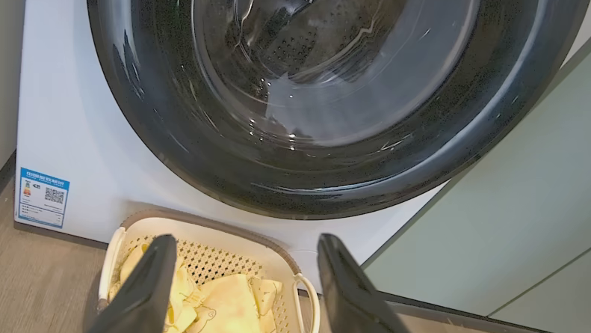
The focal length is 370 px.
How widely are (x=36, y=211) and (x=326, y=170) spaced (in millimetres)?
456

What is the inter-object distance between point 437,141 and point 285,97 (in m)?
0.19

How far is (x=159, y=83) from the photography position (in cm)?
39.6

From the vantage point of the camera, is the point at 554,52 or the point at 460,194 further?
the point at 460,194

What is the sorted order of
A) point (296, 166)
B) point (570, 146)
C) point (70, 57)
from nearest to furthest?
1. point (70, 57)
2. point (296, 166)
3. point (570, 146)

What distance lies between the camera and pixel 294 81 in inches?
18.42

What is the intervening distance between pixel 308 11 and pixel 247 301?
432 millimetres

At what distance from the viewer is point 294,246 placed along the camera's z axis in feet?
2.14

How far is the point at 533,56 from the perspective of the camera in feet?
1.39

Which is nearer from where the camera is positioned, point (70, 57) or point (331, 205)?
point (70, 57)

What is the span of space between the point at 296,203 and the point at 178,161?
170mm

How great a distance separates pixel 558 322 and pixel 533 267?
362 millimetres

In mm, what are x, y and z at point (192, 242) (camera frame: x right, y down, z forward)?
(-171, 127, 586)

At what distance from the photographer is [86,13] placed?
1.196 ft

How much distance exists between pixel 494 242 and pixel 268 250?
16.80 inches

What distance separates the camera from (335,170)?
49.7cm

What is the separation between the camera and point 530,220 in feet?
2.26

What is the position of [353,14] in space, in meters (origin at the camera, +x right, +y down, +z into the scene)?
(0.063, -0.169, 0.429)

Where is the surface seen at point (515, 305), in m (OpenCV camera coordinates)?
(0.522, 0.333, 0.914)

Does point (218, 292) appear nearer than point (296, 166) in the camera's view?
No

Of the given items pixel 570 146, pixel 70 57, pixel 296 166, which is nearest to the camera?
pixel 70 57

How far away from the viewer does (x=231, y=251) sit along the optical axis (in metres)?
0.61

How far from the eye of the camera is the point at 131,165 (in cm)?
49.3
